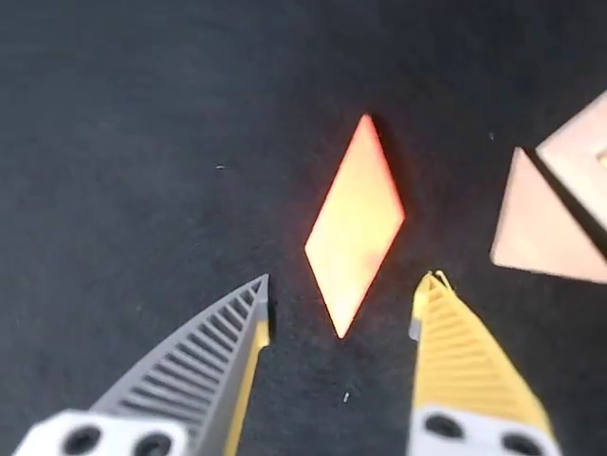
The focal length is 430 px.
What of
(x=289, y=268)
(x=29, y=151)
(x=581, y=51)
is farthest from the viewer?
(x=29, y=151)

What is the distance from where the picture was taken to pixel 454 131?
12.4cm

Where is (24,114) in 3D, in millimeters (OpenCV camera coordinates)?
(-106, -43, 171)

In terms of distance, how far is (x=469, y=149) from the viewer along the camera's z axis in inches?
4.88

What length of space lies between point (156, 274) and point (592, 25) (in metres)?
0.16

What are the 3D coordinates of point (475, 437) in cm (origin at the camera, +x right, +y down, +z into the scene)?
(3.0, 3.5, 7.1)

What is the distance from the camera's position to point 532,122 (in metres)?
0.12

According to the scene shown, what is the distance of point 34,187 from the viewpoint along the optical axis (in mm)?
175

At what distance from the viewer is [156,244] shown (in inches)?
6.40

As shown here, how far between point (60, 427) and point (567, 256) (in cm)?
12.8

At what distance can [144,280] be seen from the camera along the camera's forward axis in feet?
0.54

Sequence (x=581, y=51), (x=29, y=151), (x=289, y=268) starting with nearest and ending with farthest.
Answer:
(x=581, y=51)
(x=289, y=268)
(x=29, y=151)

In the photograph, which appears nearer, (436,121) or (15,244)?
(436,121)

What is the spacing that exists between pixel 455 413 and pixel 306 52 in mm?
105

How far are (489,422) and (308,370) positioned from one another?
0.276ft

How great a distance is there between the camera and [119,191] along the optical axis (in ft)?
0.54

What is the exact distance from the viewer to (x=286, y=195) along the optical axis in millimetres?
141

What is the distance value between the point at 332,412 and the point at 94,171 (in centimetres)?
12.6

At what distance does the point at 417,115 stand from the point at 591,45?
0.05 meters

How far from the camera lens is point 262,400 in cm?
16.0

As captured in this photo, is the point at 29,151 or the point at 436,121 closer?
the point at 436,121

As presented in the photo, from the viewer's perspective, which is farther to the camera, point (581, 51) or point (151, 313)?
point (151, 313)

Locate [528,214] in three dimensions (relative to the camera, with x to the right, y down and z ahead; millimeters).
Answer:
(66, -2, 122)
